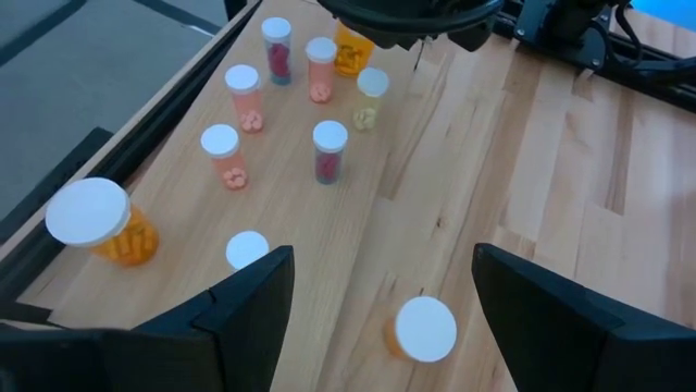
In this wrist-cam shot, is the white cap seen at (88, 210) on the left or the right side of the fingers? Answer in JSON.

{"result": "left"}

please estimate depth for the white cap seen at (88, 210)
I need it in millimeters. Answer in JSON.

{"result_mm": 218}

